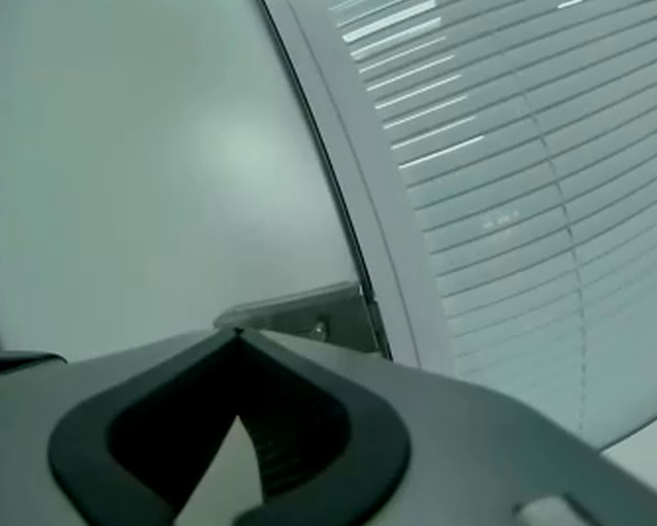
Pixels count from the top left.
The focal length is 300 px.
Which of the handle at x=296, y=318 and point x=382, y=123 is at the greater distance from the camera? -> handle at x=296, y=318
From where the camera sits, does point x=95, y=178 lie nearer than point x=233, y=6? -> Nope.
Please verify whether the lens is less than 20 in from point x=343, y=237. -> Yep.
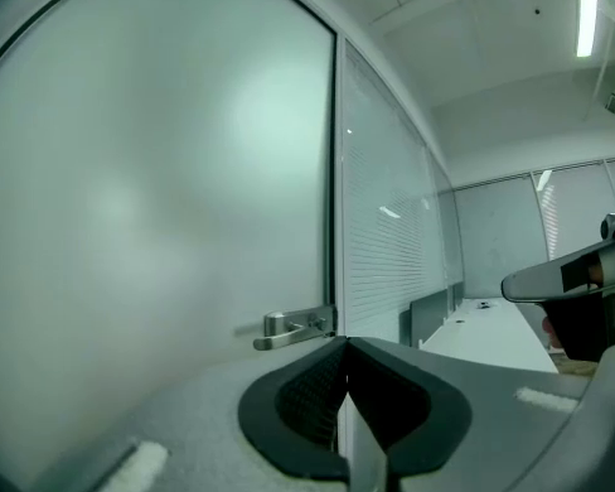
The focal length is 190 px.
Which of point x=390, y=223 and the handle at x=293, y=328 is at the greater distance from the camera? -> point x=390, y=223
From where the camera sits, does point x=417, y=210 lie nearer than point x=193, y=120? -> Nope.
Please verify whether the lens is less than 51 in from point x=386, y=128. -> Yep.
